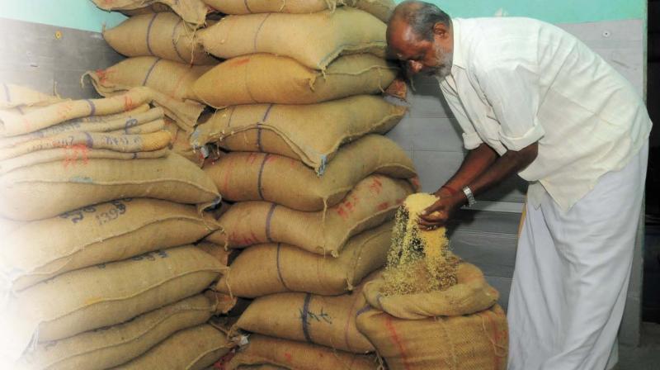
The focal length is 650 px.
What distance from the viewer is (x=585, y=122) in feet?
7.78

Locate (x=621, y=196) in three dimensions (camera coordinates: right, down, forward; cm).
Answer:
(106, 4, 238)

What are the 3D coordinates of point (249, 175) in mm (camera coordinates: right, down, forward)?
(-349, -41, 2832)

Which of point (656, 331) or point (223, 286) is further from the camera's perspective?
point (656, 331)

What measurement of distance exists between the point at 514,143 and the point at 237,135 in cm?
122

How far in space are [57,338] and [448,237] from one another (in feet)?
6.58

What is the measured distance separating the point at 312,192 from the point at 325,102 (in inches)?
16.7

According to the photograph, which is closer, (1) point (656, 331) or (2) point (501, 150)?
(2) point (501, 150)

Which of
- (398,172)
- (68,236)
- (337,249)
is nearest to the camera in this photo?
(68,236)

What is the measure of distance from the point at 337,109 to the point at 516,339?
49.4 inches

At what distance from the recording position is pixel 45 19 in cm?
281

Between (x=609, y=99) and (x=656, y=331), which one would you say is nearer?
(x=609, y=99)

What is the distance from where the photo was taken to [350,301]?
2789 mm

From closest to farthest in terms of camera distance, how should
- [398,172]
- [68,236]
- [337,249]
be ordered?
1. [68,236]
2. [337,249]
3. [398,172]

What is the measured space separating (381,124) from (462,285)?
1.08 metres

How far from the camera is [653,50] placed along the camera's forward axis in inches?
213

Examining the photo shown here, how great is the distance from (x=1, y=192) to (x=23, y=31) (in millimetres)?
968

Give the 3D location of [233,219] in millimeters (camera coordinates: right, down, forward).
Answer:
(-426, 152, 2895)

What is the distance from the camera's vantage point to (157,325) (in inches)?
99.6

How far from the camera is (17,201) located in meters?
2.04

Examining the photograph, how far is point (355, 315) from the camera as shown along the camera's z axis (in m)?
2.73

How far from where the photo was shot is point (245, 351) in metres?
3.01

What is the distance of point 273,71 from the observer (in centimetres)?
273
